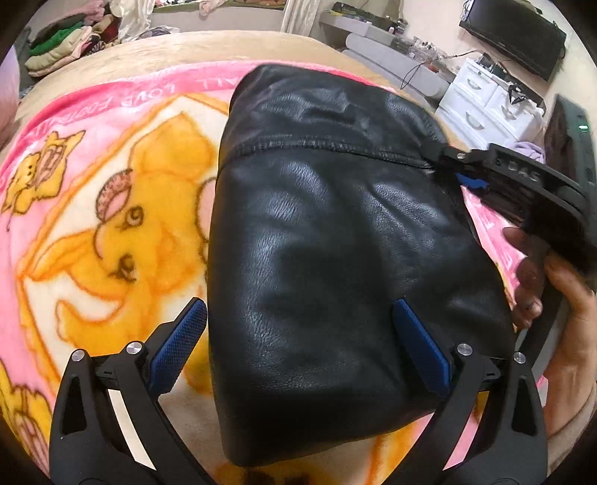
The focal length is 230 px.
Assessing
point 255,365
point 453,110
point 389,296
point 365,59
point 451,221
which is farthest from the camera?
point 365,59

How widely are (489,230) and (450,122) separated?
119.5 centimetres

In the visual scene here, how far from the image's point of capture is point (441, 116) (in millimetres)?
1103

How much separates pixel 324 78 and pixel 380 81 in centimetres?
72.3

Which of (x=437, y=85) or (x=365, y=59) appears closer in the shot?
(x=437, y=85)

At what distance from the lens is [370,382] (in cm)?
8.0

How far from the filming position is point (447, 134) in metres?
0.511

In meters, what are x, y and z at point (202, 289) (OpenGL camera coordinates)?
(-0.072, -0.039, -0.162)

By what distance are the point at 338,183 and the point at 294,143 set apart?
0.036 metres

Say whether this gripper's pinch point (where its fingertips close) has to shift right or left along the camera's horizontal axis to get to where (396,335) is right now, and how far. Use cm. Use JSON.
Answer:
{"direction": "right", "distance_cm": 4.8}

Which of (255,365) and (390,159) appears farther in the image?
(390,159)

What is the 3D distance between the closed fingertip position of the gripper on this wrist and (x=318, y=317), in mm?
40

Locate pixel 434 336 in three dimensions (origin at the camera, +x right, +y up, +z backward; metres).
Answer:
(0.055, -0.039, -0.074)

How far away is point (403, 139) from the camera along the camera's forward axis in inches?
6.24

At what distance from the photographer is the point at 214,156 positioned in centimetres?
24.5

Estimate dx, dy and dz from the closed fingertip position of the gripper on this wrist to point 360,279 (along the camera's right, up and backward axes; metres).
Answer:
(0.030, 0.015, 0.024)

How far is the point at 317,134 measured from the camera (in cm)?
13.6

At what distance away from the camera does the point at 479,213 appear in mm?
309

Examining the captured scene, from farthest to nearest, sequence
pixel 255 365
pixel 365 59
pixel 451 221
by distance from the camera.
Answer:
pixel 365 59
pixel 451 221
pixel 255 365

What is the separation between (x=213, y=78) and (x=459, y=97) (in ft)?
4.526

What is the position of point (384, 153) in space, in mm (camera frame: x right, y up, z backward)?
(61, 59, -146)

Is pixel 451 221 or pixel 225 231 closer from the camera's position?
pixel 225 231

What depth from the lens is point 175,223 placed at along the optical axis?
0.187 metres

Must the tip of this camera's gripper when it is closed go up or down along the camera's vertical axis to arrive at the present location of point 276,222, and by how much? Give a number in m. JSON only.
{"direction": "up", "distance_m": 0.042}

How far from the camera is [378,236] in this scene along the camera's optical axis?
12.0 cm

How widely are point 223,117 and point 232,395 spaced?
0.335 m

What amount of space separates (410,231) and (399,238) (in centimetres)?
1.1
